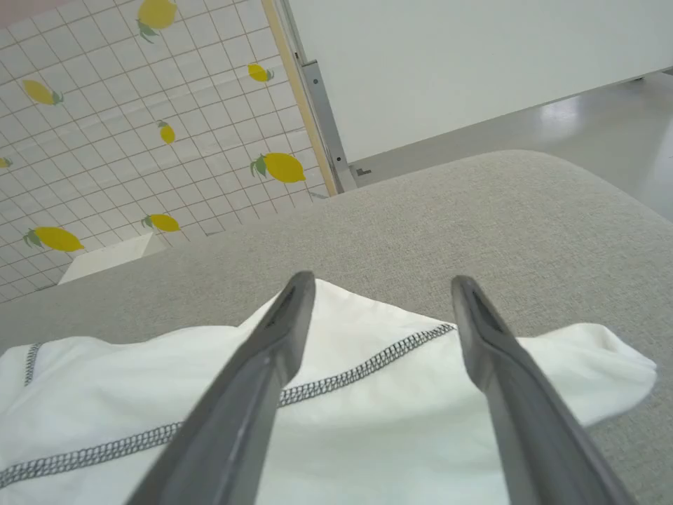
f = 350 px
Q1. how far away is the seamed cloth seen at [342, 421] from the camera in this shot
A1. 18.1 centimeters

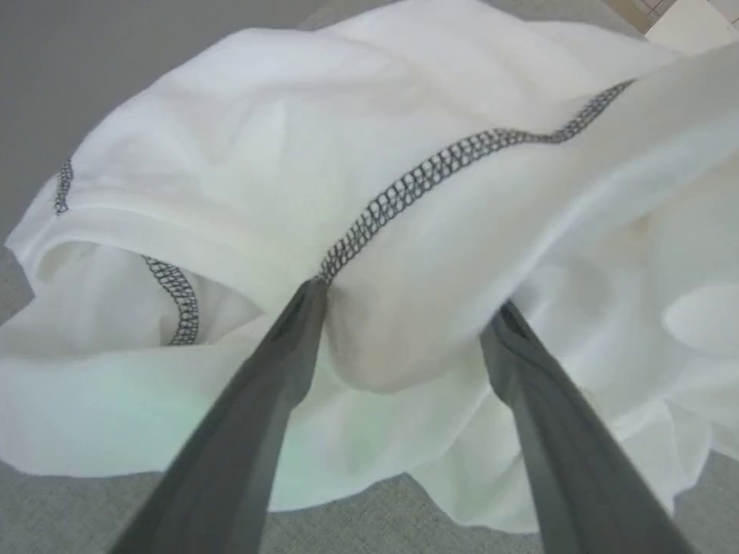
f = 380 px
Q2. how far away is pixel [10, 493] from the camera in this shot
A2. 14.7 centimeters

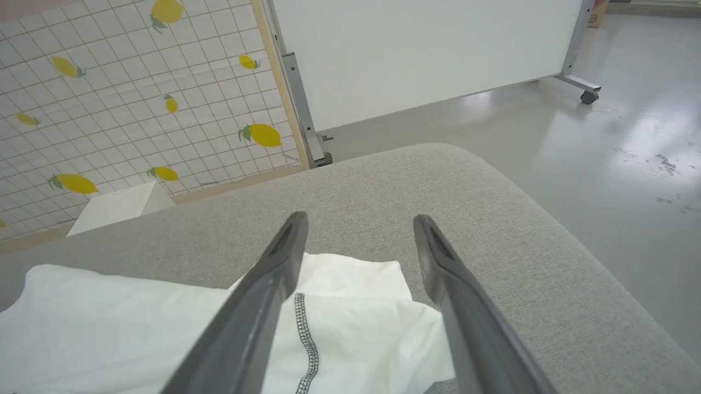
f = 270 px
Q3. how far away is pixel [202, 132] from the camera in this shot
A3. 77.8 centimeters

